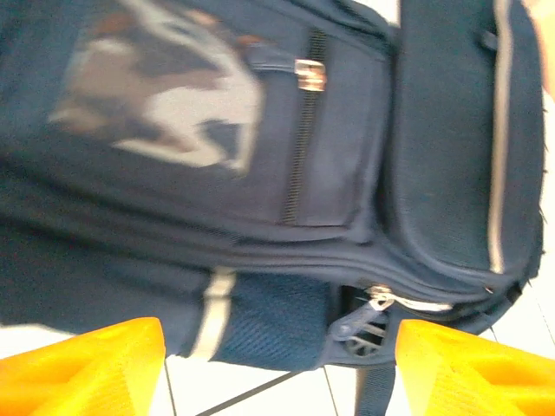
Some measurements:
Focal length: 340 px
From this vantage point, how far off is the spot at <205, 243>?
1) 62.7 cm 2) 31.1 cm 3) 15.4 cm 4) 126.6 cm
3

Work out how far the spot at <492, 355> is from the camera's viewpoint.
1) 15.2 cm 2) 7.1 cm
2

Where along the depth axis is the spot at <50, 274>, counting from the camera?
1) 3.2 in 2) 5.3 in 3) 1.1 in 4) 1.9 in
2

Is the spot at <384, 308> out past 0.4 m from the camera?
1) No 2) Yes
1

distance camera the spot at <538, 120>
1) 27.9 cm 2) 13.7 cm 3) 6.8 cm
1

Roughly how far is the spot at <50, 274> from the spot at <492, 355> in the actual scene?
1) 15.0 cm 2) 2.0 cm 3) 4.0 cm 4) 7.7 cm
1

